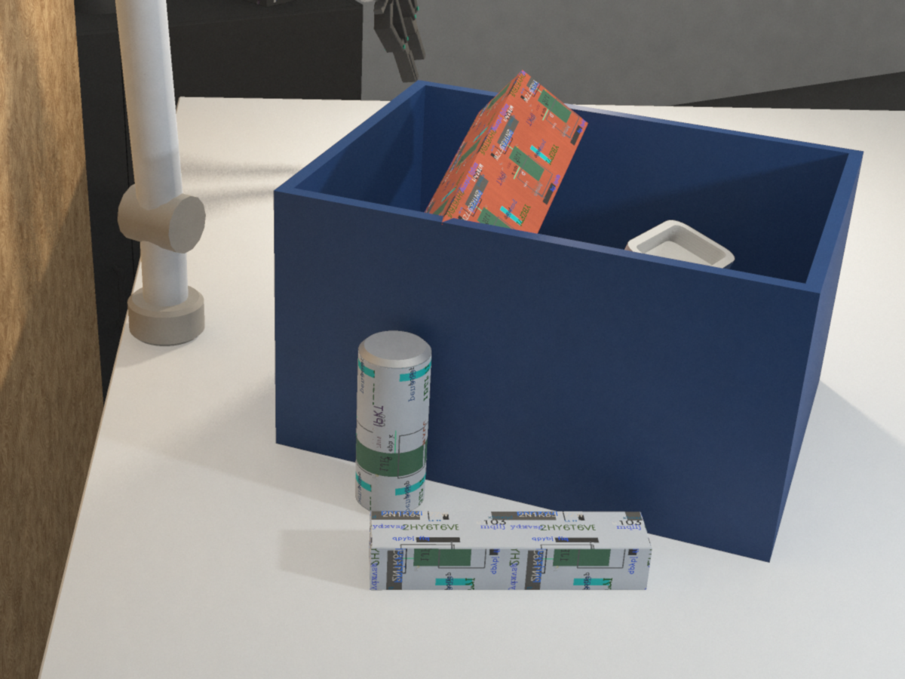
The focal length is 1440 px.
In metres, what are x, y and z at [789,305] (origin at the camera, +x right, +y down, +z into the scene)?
(0.226, -0.022, 0.963)

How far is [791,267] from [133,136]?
57.9cm

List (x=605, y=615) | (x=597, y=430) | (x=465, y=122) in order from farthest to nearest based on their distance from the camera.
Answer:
(x=465, y=122) → (x=597, y=430) → (x=605, y=615)

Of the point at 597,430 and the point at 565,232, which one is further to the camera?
the point at 565,232

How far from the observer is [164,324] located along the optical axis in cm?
128.6

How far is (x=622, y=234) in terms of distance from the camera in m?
1.299

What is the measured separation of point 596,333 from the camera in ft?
3.353

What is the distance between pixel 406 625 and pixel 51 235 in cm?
90.6

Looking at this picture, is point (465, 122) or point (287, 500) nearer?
point (287, 500)

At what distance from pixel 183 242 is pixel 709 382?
0.503 metres

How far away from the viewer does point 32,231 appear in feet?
5.164

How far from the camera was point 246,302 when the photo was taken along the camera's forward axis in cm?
138.8

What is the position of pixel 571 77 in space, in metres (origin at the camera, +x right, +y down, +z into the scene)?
(0.355, -0.783, 4.294)

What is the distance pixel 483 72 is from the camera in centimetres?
413.0

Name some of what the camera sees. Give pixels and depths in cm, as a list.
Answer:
- can [392, 421]: 104.0 cm

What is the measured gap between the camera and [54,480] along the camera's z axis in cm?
172.0

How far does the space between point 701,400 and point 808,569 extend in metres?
0.154

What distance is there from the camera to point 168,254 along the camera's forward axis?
127.1 centimetres
